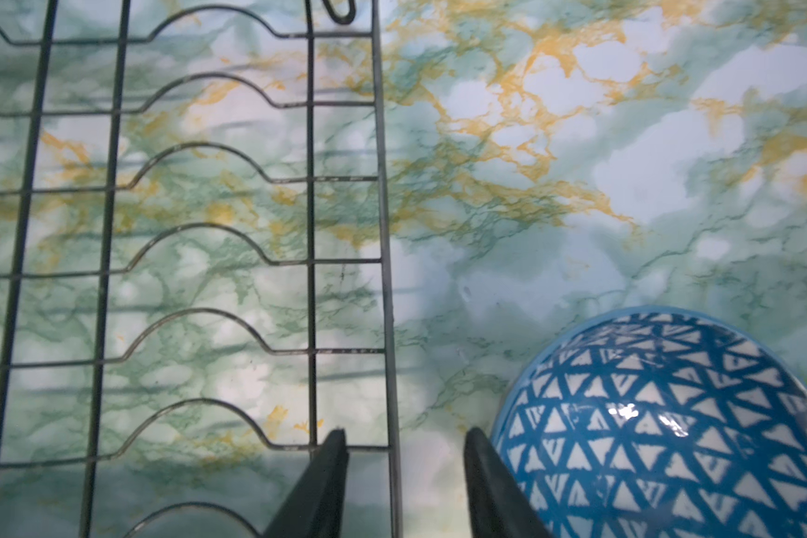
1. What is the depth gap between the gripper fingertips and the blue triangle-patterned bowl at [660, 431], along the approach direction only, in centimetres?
Something like 3.9 centimetres.
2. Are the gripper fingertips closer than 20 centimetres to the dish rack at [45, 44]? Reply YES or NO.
NO.
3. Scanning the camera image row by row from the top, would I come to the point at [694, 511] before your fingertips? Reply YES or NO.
NO.
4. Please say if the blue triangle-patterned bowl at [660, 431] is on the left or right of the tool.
Right for the blue triangle-patterned bowl at [660, 431].
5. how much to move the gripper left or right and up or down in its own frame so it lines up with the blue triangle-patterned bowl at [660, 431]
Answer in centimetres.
The gripper should go 12.4 centimetres to the right and 4.3 centimetres down.
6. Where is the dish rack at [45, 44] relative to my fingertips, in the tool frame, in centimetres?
In the gripper frame, the offset from the fingertips to the dish rack at [45, 44] is 18.7 centimetres to the left, 11.3 centimetres up and 13.2 centimetres forward.
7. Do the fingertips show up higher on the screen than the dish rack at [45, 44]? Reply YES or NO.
NO.
